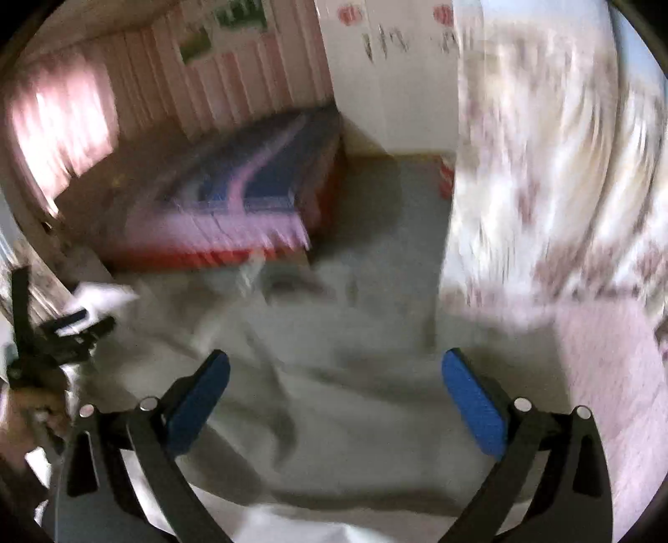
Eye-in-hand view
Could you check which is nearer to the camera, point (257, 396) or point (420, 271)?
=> Point (257, 396).
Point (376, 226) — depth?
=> 1.49 m.
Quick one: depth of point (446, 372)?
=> 0.10 m.
